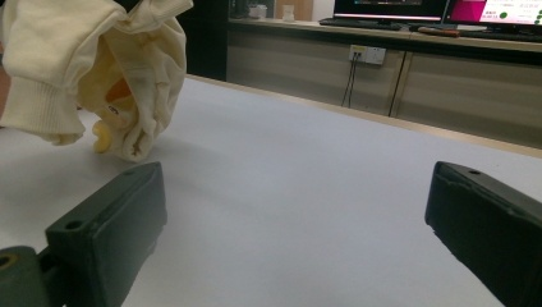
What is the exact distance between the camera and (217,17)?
1.293m

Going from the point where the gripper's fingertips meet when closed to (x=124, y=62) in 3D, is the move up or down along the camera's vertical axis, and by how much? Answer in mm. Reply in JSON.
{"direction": "up", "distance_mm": 86}

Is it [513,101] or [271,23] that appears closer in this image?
[513,101]

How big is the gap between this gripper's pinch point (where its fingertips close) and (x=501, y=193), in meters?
0.066

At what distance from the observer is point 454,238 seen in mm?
80

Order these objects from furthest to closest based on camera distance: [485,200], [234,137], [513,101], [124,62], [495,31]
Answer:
[495,31], [513,101], [234,137], [124,62], [485,200]

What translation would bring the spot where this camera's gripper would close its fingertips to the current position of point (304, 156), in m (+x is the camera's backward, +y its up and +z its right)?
(-0.209, 0.002, 0.031)

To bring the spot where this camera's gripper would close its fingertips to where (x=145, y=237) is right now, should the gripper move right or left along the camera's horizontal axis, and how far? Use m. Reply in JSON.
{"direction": "left", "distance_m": 0.044}

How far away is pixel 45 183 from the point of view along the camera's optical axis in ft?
0.838

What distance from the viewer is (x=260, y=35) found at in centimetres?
159.3

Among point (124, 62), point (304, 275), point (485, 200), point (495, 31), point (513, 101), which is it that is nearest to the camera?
point (485, 200)

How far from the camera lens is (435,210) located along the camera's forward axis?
0.085 meters

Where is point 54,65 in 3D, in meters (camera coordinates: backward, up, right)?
(-0.165, 0.052, -0.130)

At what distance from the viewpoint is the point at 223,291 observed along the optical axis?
16.9 centimetres

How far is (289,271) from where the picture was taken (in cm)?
18.3

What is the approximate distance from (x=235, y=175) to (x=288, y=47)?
1.409 meters

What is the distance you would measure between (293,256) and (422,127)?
39.3cm

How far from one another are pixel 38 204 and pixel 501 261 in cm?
29.9

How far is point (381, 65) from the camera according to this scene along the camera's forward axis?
1.355 m

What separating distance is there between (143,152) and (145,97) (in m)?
0.059

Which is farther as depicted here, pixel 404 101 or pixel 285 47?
pixel 285 47

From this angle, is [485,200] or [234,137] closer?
[485,200]

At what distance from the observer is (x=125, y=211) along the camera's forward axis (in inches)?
2.66

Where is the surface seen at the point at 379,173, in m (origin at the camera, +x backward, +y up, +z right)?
(-0.296, -0.022, 0.116)

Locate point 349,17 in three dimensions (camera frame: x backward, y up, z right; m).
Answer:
(-1.674, 0.822, 0.479)

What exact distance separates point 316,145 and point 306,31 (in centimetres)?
127.5

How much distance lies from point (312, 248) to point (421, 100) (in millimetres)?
1386
